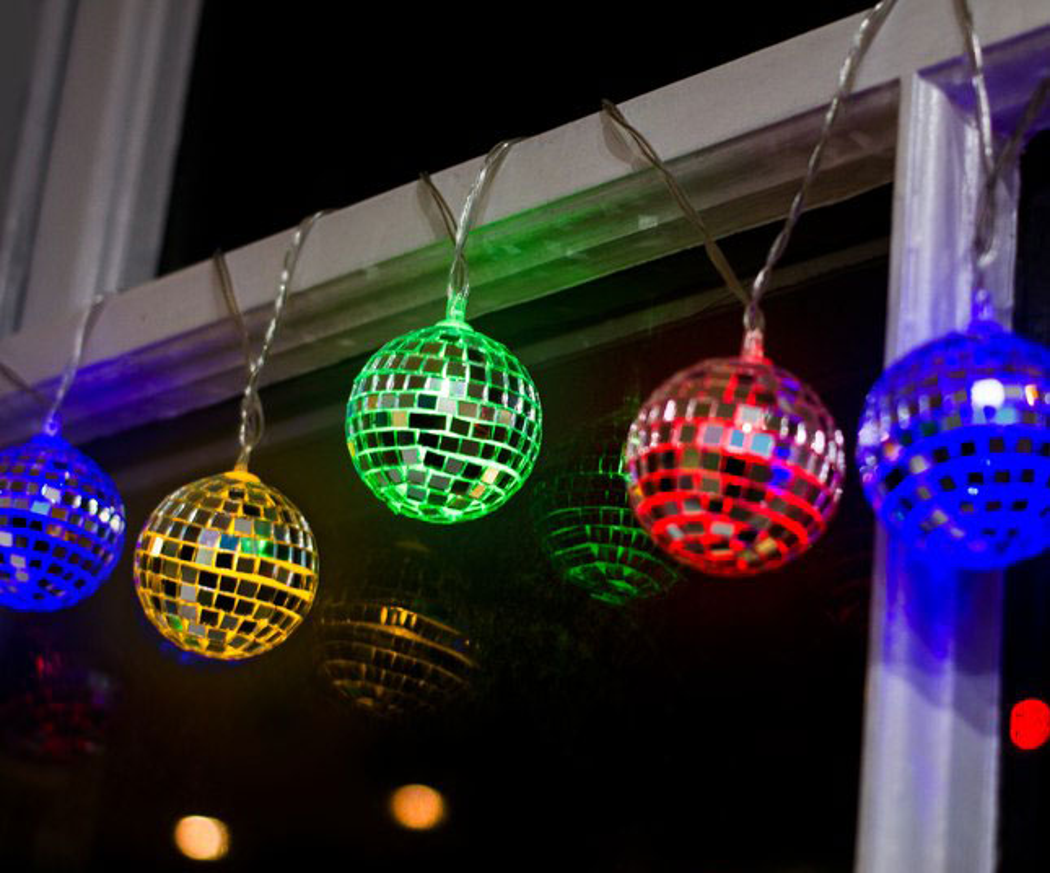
1. What's the range from the camera to the red disco ball @ 735,465? In cm, please.
47.0
2. ok so the spot at pixel 78,665 and the spot at pixel 404,481, which one is further away from the camera in this shot
spot at pixel 78,665
3. How much distance lies between the green disco ball @ 443,424 and the red disco ball @ 735,465, point to point? In cm, please.
7.6
4. What's the camera's distance to the yellow disco ball @ 227,567? In cm, please.
54.1
